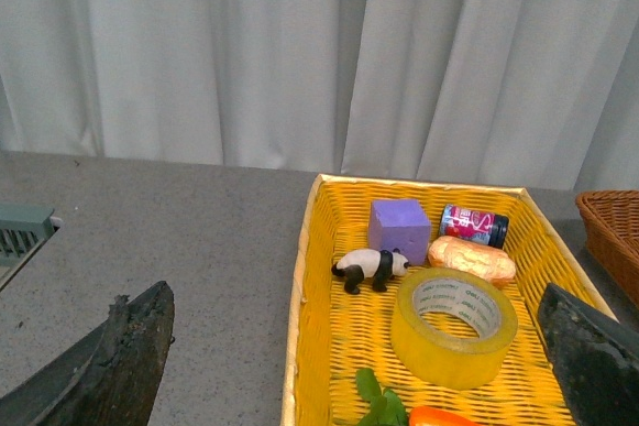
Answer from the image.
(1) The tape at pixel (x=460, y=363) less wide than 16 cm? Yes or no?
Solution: yes
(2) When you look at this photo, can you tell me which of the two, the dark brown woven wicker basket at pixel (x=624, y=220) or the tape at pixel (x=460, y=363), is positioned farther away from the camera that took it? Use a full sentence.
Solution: Ranking the dark brown woven wicker basket at pixel (x=624, y=220) and the tape at pixel (x=460, y=363) by depth, the farther comes out as the dark brown woven wicker basket.
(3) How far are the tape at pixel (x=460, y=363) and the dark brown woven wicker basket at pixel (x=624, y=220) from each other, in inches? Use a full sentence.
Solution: The vector from the tape at pixel (x=460, y=363) to the dark brown woven wicker basket at pixel (x=624, y=220) has a length of 15.4 in.
